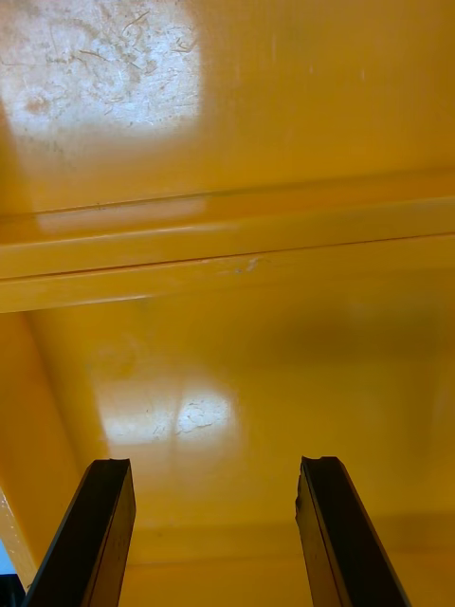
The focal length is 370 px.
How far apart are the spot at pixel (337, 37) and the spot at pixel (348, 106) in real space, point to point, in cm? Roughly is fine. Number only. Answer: 3
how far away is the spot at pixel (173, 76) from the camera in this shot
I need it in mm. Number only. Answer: 191
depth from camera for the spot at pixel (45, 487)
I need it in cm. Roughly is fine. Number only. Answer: 25
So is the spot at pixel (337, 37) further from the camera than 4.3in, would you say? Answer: Yes.
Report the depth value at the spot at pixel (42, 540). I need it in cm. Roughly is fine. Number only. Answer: 24
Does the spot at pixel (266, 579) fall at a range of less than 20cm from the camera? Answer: No.
